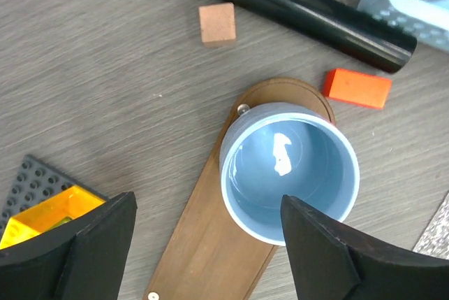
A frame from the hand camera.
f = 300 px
Sideways move to line up with the wooden tray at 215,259, please. Answer: right 6 mm
Tell me whether the jaws would still fall short of the light blue mug once pushed 50 mm along their axis. (yes/no) Answer: yes
Distance from the jaw tips to the wooden tray along the approach axis? Answer: 38 mm
Robot, how far forward along the approach axis is the orange block at 361,89 from your fingertips? Answer: 136 mm
What's the left-right separation from the fingertips to the light blue mug? Answer: right 73 mm
how far left or right do the fingers have to go to be in line with the orange block at 361,89 Answer: right 135 mm
